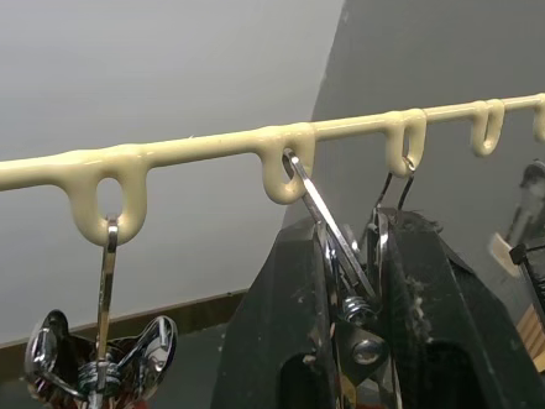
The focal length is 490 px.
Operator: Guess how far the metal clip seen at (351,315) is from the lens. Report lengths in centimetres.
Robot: 8.9 centimetres.
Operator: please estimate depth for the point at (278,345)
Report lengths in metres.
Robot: 0.067 metres.
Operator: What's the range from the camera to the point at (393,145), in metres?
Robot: 0.144 metres.
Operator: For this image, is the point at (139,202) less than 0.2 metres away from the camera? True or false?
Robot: True.
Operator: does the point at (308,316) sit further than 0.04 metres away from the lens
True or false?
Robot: True.
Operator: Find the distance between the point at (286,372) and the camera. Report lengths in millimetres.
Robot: 64 millimetres.
